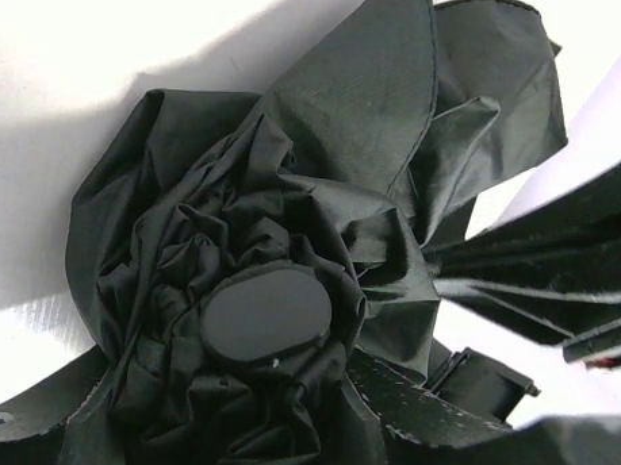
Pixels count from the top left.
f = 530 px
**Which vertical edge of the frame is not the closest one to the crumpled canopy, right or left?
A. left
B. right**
B.

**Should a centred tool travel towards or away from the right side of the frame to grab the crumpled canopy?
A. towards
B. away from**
B.

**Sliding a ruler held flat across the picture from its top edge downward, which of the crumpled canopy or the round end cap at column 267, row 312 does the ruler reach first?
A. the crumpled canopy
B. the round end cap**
A.

